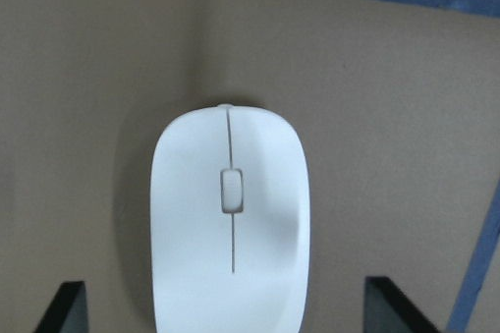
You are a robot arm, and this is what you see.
the 3d offset from hand to the mouse @ <231, 218> in hand frame
Reply in plain English. Answer: Approximately 3 millimeters right, 26 millimeters up and 3 millimeters forward.
